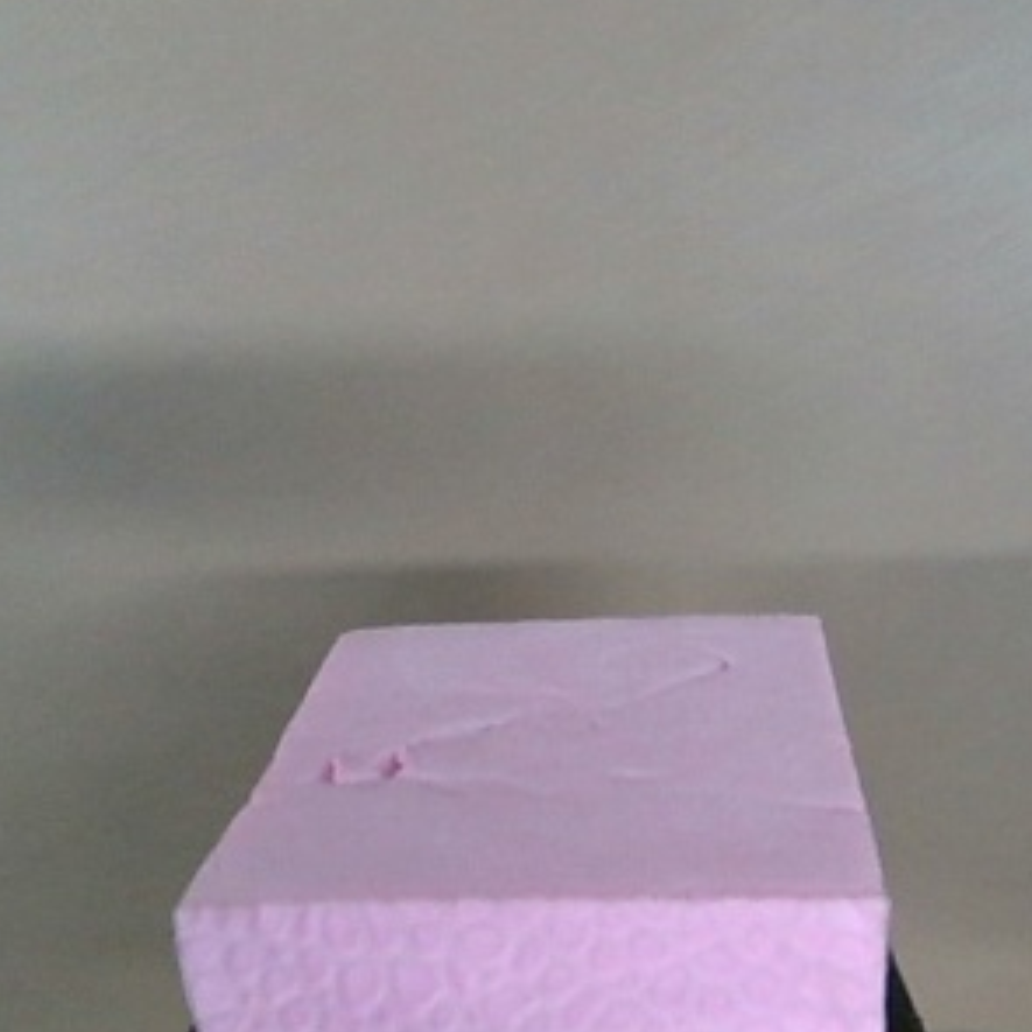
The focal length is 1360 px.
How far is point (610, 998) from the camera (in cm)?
11.1
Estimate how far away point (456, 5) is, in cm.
24.7
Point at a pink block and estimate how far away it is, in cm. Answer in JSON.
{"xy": [529, 939], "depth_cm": 11.1}
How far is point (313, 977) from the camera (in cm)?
11.3
